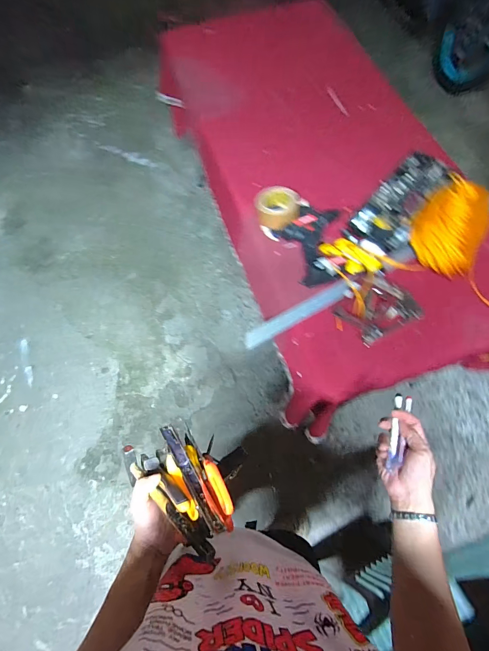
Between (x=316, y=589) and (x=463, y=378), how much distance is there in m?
1.473

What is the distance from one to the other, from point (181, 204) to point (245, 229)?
3.432 ft

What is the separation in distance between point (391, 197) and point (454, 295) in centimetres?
33.8

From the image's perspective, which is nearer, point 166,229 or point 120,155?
point 166,229

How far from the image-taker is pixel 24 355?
60.40 inches

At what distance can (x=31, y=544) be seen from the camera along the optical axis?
3.995 feet

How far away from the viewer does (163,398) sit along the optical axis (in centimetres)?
146.4

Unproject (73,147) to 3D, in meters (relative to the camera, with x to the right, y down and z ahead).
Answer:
(-1.145, -1.178, 2.249)

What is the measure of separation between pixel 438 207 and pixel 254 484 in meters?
1.169

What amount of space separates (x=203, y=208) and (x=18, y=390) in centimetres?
135.8

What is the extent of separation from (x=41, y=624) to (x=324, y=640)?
4.713 ft

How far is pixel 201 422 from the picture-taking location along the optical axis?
1429 mm

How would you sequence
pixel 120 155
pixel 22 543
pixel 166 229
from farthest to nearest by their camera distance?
pixel 120 155, pixel 166 229, pixel 22 543

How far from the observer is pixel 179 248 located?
6.004 feet

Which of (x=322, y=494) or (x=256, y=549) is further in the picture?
(x=322, y=494)

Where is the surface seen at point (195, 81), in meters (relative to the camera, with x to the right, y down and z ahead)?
(-0.199, -0.966, 1.383)

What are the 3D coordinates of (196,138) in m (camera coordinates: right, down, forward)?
(-0.201, -0.766, 1.415)

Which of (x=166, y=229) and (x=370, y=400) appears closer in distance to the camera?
(x=370, y=400)

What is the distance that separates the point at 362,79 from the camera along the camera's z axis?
1.246 m

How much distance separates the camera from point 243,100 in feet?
4.453

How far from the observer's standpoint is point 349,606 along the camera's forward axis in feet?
2.867

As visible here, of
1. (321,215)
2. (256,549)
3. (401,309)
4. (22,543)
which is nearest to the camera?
(256,549)

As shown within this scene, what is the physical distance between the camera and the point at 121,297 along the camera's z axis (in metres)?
1.680
